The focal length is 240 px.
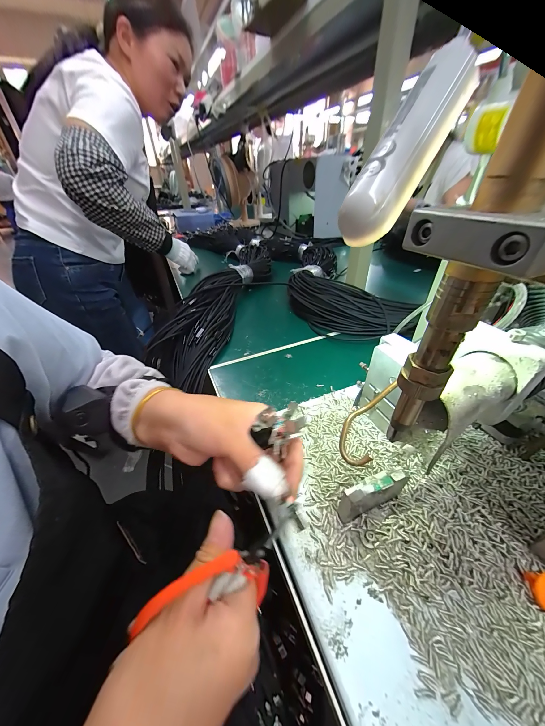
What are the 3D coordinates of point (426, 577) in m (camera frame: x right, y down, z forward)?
(0.102, 0.142, 0.161)

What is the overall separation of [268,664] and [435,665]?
0.26 m

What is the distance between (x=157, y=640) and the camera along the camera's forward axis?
0.395ft

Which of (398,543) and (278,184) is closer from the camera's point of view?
(398,543)

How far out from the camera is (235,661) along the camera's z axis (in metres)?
0.12

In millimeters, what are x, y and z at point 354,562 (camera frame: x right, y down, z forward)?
(57, 138, 169)

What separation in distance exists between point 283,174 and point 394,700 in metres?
1.34

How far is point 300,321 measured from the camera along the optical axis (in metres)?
0.48

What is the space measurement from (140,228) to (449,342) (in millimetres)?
667

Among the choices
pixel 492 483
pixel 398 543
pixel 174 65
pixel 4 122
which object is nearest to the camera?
pixel 398 543

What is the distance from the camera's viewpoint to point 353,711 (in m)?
0.12

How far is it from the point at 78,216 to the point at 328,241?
2.675 feet

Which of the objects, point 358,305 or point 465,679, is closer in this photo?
point 465,679

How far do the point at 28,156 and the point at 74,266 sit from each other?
0.731 ft

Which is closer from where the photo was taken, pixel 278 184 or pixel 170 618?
pixel 170 618

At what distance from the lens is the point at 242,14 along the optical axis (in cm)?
67.5

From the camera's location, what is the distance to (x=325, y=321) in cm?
44.7

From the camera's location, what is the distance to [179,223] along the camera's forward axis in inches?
50.42

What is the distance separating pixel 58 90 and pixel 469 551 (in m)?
0.91

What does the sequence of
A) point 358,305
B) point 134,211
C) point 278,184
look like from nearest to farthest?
point 358,305
point 134,211
point 278,184

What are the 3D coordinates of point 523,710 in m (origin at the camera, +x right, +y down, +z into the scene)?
(0.126, 0.174, 0.123)

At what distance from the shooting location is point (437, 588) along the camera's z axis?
15.7 cm

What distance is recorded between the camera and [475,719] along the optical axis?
0.398ft
